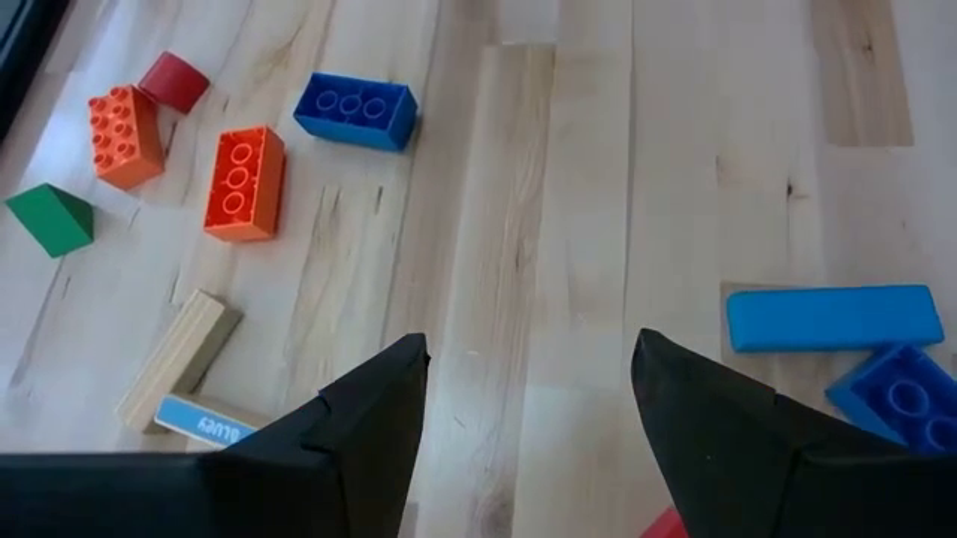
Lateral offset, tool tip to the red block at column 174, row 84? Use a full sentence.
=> The left-right offset of the red block at column 174, row 84 with respect to the end effector is 21.7 centimeters to the left.
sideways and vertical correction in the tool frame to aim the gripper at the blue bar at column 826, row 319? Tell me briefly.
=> Move 13.3 centimeters to the right and 3.1 centimeters down.
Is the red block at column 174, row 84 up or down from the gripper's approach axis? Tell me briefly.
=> It's up.
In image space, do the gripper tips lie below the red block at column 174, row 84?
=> Yes.
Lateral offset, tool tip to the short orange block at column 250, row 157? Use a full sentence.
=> The left-right offset of the short orange block at column 250, row 157 with respect to the end effector is 14.5 centimeters to the left.
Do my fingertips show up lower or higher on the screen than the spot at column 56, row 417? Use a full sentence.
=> The fingertips are higher in the picture.
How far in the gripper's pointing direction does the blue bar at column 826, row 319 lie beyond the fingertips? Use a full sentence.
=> The approach depth from the fingertips to the blue bar at column 826, row 319 is about 8.6 centimeters.
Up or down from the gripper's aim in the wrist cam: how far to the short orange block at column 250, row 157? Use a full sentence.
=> The gripper's vertical error to the short orange block at column 250, row 157, expressed in its own frame, is 2.3 centimeters up.
